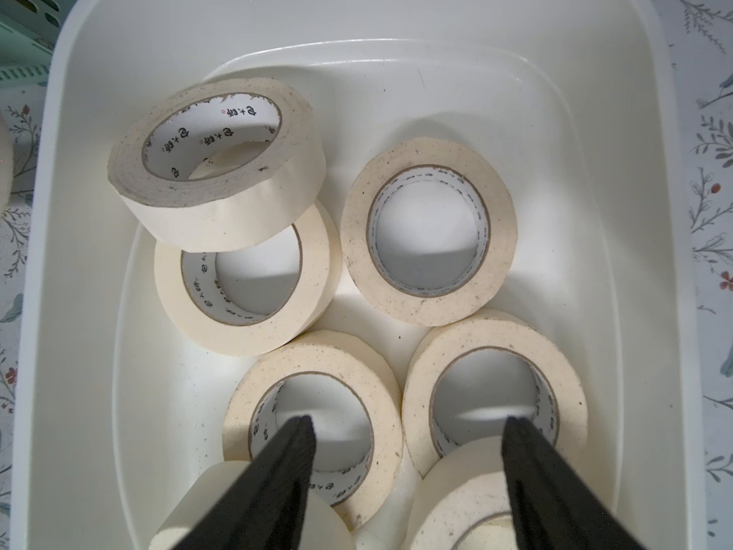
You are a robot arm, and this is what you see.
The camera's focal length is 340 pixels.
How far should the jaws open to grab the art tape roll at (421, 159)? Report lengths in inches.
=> 4.6
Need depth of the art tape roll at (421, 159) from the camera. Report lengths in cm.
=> 22.9
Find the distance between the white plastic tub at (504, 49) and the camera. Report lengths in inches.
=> 10.5
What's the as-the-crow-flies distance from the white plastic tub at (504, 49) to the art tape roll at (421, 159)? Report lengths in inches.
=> 4.7
